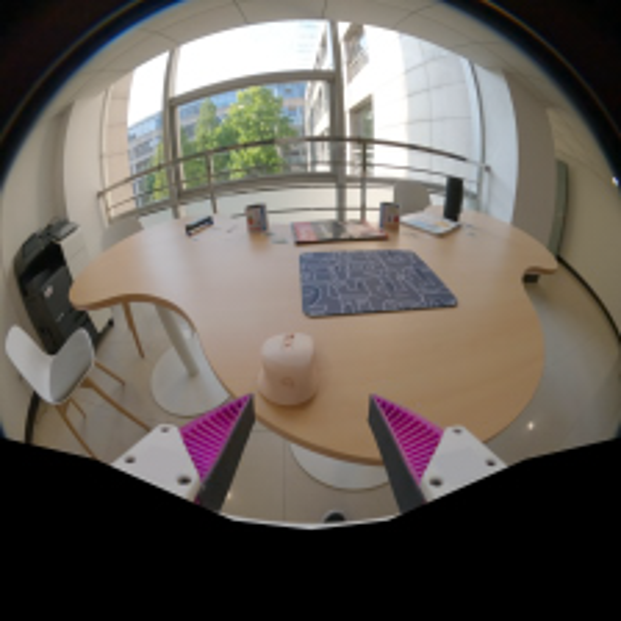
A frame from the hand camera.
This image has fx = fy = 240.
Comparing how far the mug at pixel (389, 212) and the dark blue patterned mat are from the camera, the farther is the mug.
